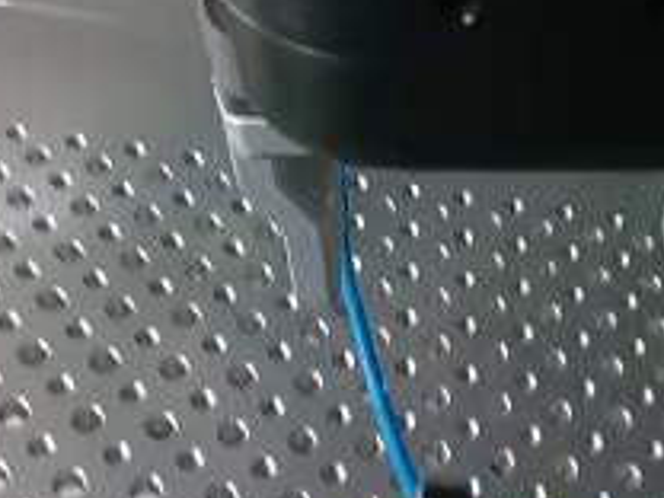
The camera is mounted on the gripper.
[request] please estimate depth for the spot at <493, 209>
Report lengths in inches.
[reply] 14.1 in.
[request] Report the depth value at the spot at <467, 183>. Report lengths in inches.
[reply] 14.4 in.
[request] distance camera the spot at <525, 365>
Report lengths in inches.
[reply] 12.4 in.
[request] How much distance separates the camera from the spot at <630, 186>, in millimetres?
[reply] 376 mm.
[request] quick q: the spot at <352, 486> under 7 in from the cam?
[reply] No.
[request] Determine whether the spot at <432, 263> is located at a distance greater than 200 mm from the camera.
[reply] Yes.
